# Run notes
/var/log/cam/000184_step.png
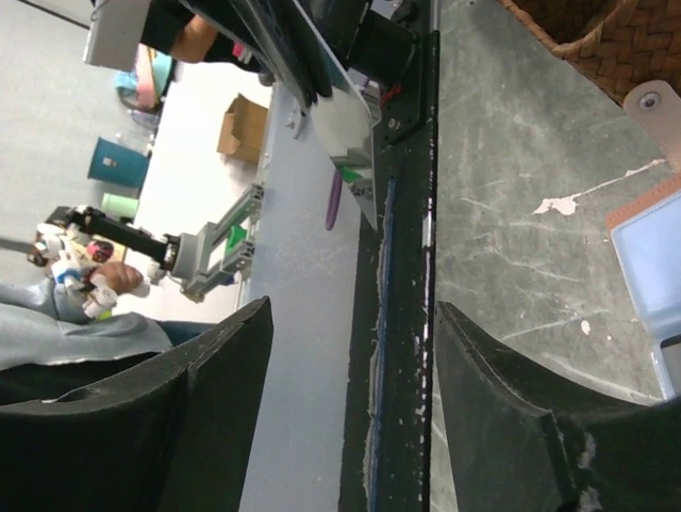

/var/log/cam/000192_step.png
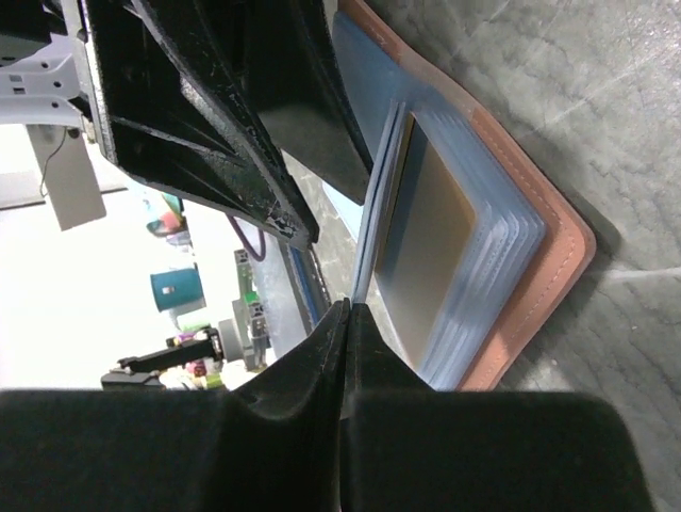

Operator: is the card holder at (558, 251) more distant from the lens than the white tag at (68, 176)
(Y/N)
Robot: N
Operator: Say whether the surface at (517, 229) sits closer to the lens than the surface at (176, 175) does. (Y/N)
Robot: Y
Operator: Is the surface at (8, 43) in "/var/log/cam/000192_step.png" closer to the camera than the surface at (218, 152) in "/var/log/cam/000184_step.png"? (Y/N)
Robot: Y
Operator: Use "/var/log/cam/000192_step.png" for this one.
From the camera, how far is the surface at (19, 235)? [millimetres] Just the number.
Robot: 3218
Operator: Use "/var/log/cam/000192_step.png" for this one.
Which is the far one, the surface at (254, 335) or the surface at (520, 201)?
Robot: surface at (254, 335)
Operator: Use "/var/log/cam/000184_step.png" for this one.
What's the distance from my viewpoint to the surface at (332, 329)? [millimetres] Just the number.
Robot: 524
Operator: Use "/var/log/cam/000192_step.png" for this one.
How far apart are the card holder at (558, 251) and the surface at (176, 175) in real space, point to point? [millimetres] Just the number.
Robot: 137
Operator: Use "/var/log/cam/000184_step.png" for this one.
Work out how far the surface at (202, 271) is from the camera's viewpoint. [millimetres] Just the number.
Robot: 1084
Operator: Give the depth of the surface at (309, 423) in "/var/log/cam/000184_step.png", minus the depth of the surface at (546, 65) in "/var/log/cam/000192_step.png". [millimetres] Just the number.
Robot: 408
